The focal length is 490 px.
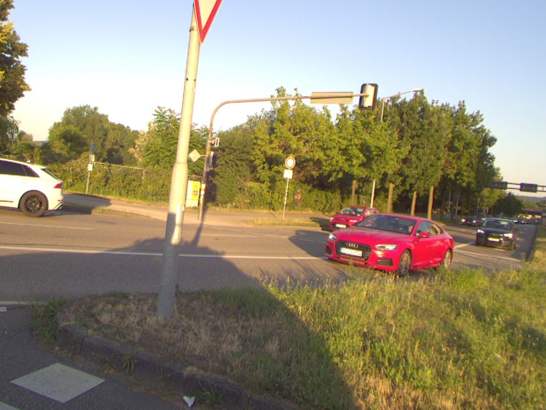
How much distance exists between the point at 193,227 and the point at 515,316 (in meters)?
12.9

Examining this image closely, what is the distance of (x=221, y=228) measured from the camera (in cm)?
1995

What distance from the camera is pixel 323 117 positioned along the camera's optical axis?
110 feet

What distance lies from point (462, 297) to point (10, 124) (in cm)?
4800

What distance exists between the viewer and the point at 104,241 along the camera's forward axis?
37.1ft

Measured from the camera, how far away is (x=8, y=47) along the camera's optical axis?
20415 millimetres

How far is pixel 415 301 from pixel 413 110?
36.7m

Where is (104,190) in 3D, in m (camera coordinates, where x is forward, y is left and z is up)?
(29.15, 10.42, 0.86)

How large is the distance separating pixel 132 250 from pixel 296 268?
3591 millimetres

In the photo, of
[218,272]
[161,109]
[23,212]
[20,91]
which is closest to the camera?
[218,272]

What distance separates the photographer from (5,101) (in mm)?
20743

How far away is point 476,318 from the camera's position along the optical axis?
22.5 ft

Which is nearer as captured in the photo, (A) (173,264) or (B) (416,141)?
(A) (173,264)

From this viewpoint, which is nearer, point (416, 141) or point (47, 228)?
point (47, 228)

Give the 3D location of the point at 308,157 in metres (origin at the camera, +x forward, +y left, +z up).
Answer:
(35.00, -2.39, 3.21)

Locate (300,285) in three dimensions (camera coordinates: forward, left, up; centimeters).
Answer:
(883, -44, -135)

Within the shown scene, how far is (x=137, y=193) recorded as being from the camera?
28.9m

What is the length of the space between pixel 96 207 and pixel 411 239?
518 inches

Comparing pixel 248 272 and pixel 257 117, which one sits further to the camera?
pixel 257 117

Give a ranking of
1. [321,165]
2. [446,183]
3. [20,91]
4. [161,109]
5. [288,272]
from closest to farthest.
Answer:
1. [288,272]
2. [20,91]
3. [161,109]
4. [321,165]
5. [446,183]

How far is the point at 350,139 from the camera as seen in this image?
1372 inches

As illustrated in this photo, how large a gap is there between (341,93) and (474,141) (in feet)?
137

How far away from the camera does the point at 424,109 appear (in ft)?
140
